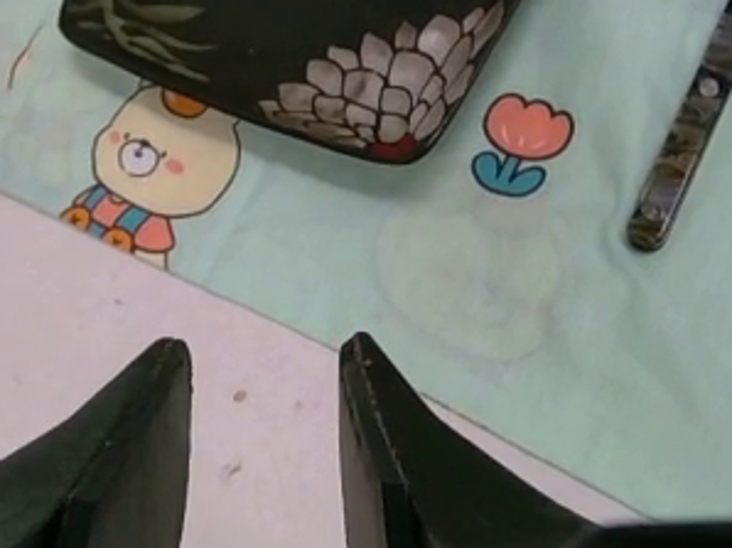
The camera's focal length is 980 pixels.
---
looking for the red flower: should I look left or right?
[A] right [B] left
[A] right
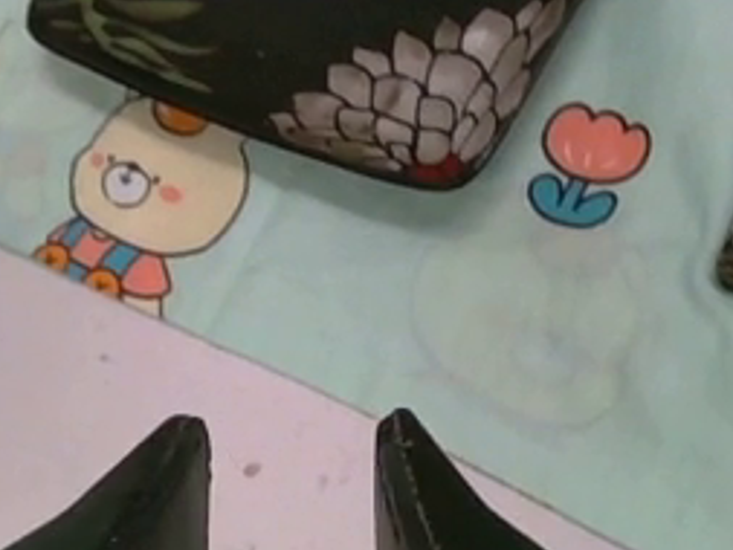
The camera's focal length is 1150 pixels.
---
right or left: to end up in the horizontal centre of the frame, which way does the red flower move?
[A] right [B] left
[B] left
